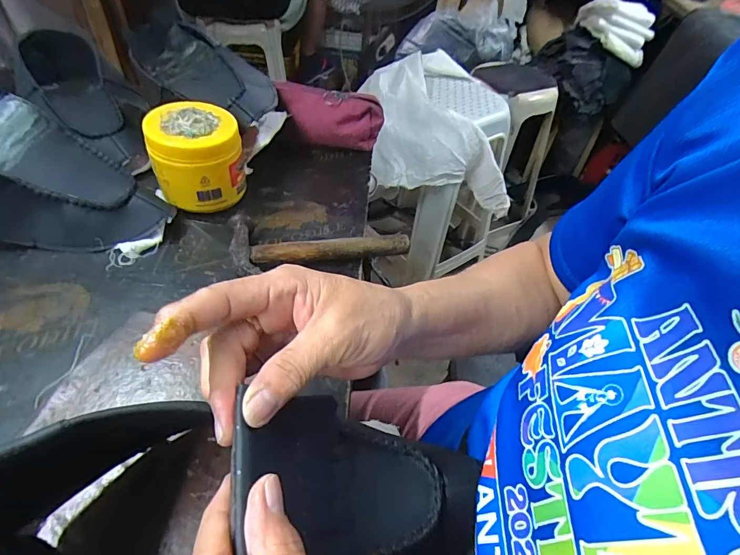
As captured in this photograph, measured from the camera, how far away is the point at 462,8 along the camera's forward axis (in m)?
1.469

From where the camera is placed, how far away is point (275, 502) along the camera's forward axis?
0.177 m

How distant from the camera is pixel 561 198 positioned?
172.7cm

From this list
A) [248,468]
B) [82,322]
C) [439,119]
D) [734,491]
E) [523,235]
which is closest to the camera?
[734,491]

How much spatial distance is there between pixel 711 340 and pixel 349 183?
1.445ft

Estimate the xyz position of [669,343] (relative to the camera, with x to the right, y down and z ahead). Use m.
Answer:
(0.131, 0.029, 0.182)

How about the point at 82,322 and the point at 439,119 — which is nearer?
the point at 82,322

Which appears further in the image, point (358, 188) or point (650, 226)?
point (358, 188)

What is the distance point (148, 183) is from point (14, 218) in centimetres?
13.8

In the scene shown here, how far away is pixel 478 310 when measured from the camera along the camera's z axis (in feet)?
0.999

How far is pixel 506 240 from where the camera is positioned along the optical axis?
63.63 inches

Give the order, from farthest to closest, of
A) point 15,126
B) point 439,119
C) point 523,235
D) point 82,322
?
point 523,235, point 439,119, point 15,126, point 82,322

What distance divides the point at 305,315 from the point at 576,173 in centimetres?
177.8

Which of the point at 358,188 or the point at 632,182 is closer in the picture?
the point at 632,182

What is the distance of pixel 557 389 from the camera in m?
0.214

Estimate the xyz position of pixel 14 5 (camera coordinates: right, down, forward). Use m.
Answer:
(-1.261, -0.965, 1.476)

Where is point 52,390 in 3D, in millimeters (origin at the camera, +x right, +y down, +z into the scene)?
(-233, 83, 305)

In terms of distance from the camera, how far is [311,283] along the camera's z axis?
0.228 metres

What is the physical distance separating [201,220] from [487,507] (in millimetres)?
402

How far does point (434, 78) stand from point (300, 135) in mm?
673

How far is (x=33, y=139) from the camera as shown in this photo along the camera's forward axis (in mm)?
409

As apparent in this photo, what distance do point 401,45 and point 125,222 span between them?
1.255 metres

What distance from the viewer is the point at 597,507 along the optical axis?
0.174 meters
